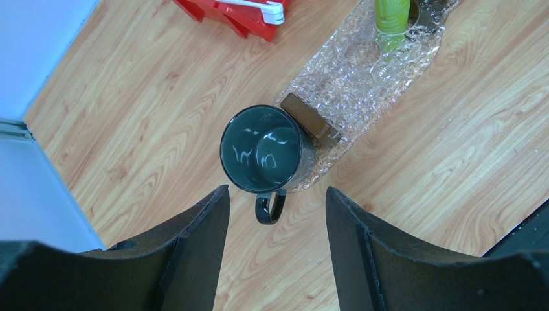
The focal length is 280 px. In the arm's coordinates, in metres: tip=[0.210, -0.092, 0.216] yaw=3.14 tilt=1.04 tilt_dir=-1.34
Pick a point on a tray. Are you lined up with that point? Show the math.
Tray: pixel (362, 71)
Spot straight below the gripper: (339, 189)
Error right in the image: about 0.036 m
Error up in the image: about 0.115 m
Image right, in the arm's axes = (cos(yaw), sin(yaw)) = (cos(3.14), sin(3.14)) = (-1.000, 0.002)
Image up, in the arm's axes = (-sin(yaw), cos(yaw)) = (-0.002, -1.000)
Move = error right * image right + error up * image up = 0.036 * (-1.000, 0.002) + 0.115 * (-0.002, -1.000) = (-0.036, -0.115) m
New position = tip + move = (0.210, -0.092) + (-0.036, -0.115) = (0.174, -0.207) m
Length of the move = sqrt((-0.036)^2 + (-0.115)^2) = 0.121 m
Lined up (within 0.02 m)? 0.121 >= 0.02, so no
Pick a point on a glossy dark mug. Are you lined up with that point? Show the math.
Glossy dark mug: pixel (262, 149)
Spot straight below the gripper: (339, 189)
Error right in the image: about -0.095 m
Error up in the image: about 0.050 m
Image right, in the arm's axes = (cos(yaw), sin(yaw)) = (cos(3.14), sin(3.14)) = (-1.000, 0.002)
Image up, in the arm's axes = (-sin(yaw), cos(yaw)) = (-0.002, -1.000)
Move = error right * image right + error up * image up = -0.095 * (-1.000, 0.002) + 0.050 * (-0.002, -1.000) = (0.095, -0.050) m
New position = tip + move = (0.210, -0.092) + (0.095, -0.050) = (0.305, -0.142) m
Length of the move = sqrt(0.095^2 + (-0.050)^2) = 0.107 m
Lined up (within 0.02 m)? 0.107 >= 0.02, so no
